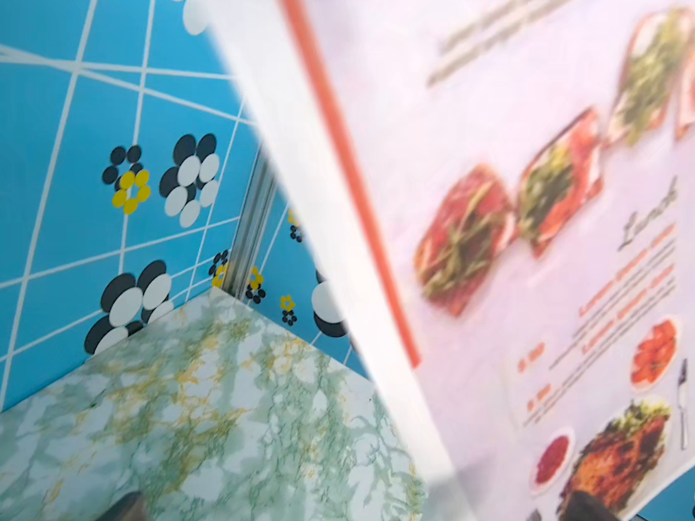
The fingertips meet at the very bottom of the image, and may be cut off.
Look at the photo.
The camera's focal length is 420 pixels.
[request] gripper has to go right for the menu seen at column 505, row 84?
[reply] Yes
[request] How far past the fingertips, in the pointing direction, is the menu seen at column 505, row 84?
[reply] 0.023 m
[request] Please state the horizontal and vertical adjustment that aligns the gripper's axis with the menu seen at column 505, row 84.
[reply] 0.029 m right, 0.082 m up
